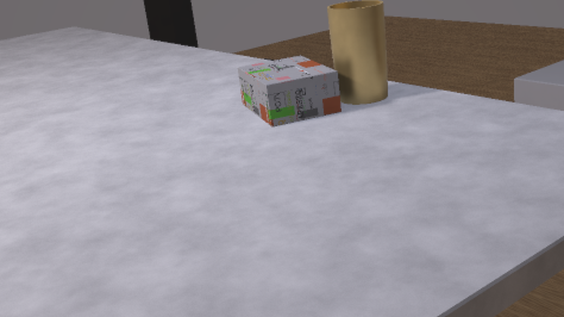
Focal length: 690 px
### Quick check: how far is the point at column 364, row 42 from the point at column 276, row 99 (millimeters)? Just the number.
150

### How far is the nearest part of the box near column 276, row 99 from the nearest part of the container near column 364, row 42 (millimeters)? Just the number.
17

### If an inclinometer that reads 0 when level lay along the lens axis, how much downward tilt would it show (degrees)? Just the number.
20

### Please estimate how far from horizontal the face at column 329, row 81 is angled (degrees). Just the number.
90

